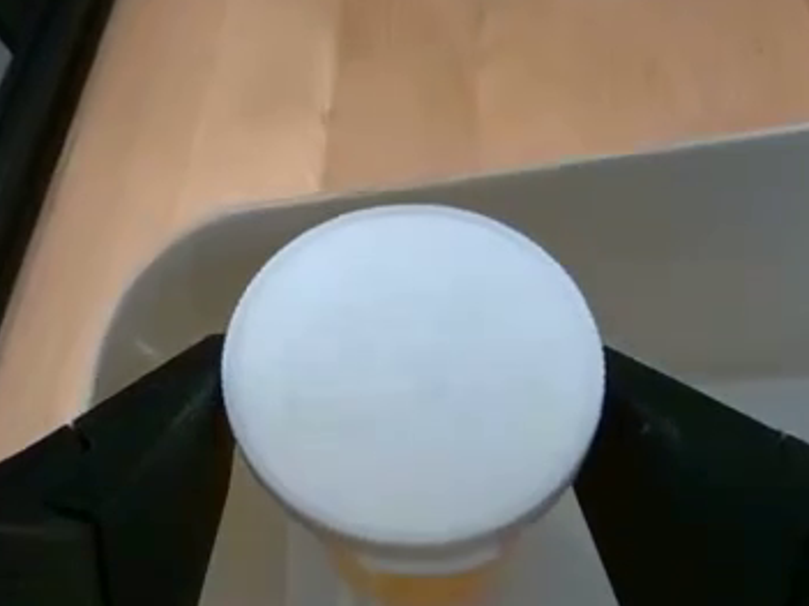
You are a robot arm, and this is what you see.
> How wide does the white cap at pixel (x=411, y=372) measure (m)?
Approx. 0.04 m
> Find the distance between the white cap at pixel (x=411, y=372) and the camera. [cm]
Approx. 9 cm
